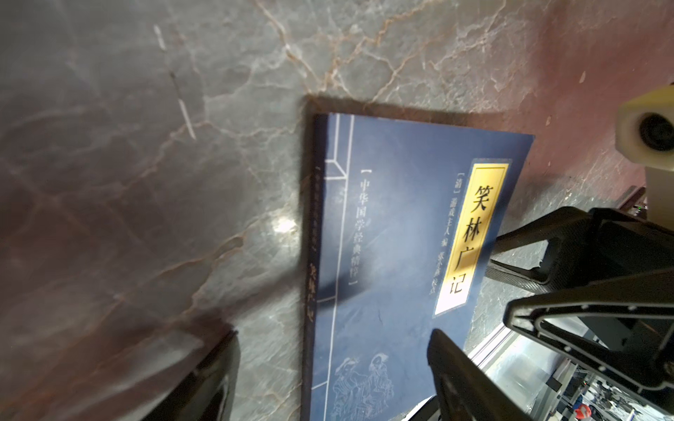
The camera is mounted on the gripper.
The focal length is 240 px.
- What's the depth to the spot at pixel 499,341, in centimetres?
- 29.5 cm
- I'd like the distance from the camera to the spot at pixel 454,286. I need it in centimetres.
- 15.1 cm
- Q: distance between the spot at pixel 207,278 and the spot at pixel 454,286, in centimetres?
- 14.1 cm
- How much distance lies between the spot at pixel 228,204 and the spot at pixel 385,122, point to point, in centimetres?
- 6.2 cm
